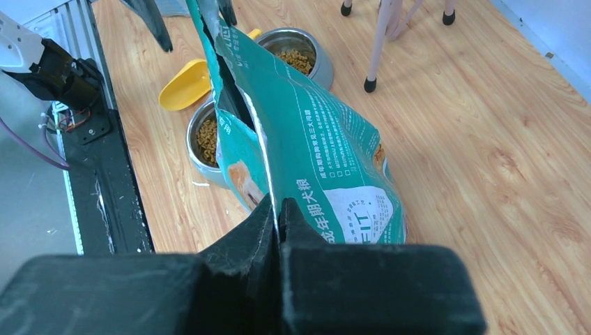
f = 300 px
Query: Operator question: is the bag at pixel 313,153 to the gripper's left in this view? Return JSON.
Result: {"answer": false}
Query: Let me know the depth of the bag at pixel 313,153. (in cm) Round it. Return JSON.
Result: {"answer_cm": 19}
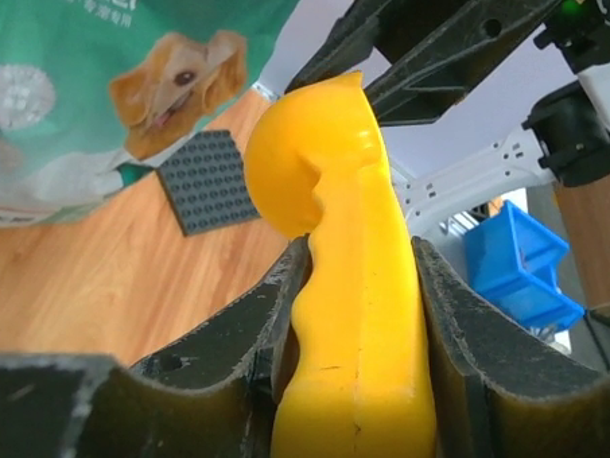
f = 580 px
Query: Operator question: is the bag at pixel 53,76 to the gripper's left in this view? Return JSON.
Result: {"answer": true}
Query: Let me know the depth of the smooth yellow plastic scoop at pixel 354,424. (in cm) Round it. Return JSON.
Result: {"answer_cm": 8}
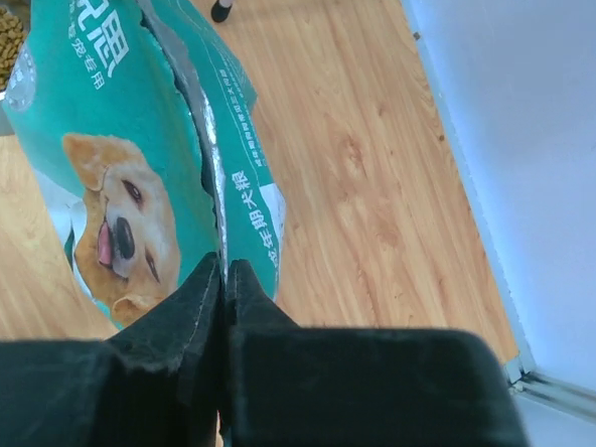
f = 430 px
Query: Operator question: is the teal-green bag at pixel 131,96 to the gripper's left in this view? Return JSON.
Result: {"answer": true}
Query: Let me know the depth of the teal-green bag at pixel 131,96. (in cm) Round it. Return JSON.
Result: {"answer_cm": 16}
